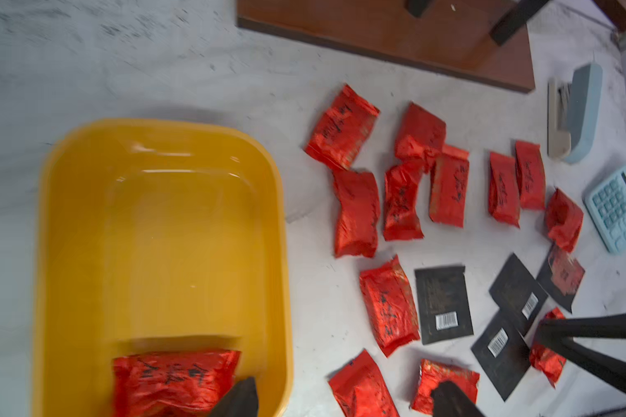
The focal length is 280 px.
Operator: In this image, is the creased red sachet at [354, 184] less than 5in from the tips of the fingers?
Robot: No.
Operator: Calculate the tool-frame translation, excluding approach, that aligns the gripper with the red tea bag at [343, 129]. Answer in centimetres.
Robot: 0.6cm left, 4.8cm up.
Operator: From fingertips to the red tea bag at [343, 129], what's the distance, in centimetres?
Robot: 28.6cm.
